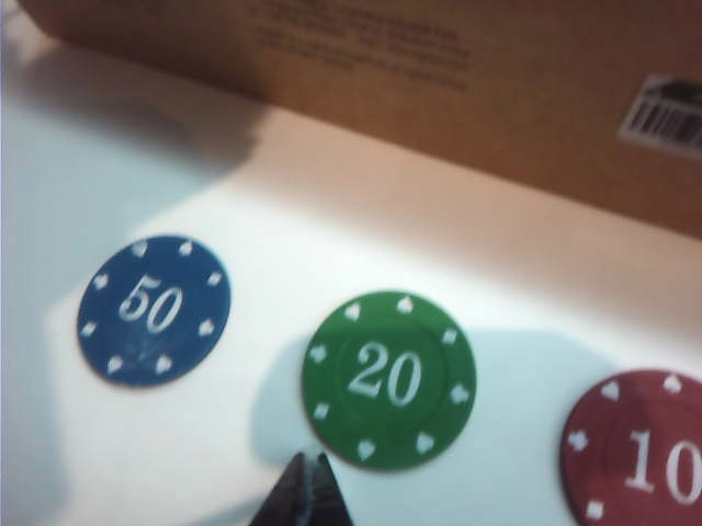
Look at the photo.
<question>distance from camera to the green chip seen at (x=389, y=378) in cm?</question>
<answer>~11.0cm</answer>
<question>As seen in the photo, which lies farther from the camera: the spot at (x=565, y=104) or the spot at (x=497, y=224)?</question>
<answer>the spot at (x=497, y=224)</answer>
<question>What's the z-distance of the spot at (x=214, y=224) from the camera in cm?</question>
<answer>~13.2cm</answer>
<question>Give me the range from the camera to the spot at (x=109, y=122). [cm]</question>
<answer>~15.1cm</answer>
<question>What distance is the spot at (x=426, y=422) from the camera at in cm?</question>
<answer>~10.6cm</answer>
